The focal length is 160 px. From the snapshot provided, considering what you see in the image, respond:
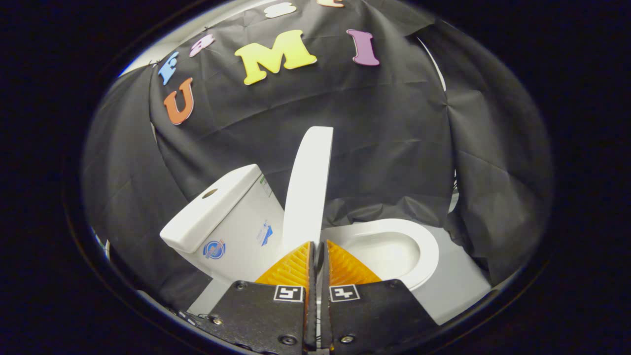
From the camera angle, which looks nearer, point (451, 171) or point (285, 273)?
point (285, 273)

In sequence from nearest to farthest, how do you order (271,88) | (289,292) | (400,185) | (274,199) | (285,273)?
(289,292), (285,273), (274,199), (271,88), (400,185)

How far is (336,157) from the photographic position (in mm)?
932

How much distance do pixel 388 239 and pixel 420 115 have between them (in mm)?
788

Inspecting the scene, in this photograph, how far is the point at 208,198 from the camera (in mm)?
291

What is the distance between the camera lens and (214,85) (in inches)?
23.88

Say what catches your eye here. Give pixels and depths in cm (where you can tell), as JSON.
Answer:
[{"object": "tank", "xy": [231, 217], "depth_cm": 29.2}, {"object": "seat", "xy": [429, 246], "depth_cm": 35.5}, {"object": "bowl", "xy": [389, 254], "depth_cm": 46.0}, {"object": "light floor", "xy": [458, 291]}, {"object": "lid", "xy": [309, 185]}]

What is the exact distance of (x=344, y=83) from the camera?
2.220ft

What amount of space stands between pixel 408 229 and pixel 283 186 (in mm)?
831

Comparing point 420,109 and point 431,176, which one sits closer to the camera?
point 420,109

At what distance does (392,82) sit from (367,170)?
652mm

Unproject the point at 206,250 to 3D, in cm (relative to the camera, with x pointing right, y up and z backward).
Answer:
(-20.0, -14.3, -19.6)

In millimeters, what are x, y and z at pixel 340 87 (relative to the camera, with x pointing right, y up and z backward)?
(106, 553, -691)

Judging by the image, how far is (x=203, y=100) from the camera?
2.147 feet

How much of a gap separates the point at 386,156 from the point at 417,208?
510mm

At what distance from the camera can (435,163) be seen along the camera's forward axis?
0.796 meters

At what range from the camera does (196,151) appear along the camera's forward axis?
0.840 meters

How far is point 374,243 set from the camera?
1.647 ft
